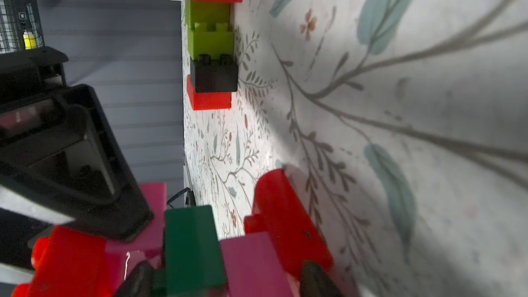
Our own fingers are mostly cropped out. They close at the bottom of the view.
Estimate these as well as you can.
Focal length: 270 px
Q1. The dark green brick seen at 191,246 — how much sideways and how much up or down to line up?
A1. left by 0.6 inches, up by 0.2 inches

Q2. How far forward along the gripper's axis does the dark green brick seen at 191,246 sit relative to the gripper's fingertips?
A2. 0.3 inches

